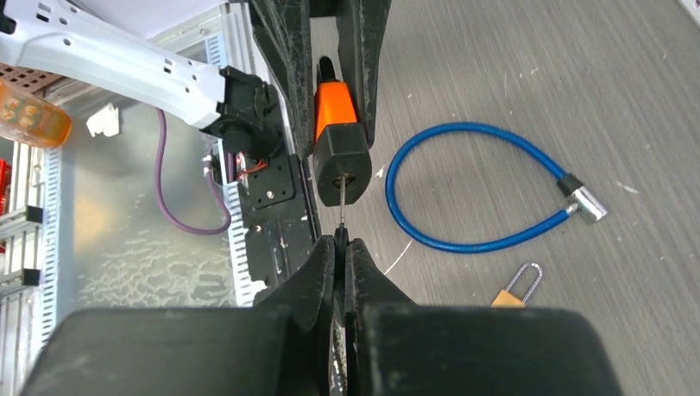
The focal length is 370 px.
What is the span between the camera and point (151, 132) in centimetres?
65.6

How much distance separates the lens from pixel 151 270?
57.6 centimetres

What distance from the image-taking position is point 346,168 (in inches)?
6.13

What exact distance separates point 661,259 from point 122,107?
851mm

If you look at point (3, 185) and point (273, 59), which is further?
point (3, 185)

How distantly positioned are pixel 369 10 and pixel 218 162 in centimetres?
49.8

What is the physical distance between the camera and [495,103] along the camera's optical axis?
500 millimetres

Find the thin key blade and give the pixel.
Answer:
[342,202]

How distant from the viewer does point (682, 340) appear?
15.02 inches

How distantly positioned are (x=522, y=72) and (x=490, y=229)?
0.726ft

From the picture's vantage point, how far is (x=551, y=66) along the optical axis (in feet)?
1.619

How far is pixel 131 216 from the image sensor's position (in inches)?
24.27

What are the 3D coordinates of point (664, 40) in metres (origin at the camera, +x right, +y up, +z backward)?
(0.390, 0.195, -0.463)

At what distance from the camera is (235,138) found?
0.470 m

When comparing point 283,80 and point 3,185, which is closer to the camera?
point 283,80

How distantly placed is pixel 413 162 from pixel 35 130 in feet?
2.177

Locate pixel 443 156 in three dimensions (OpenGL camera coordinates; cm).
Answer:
(12.5, 5.5, -50.1)

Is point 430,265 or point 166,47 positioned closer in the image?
point 430,265
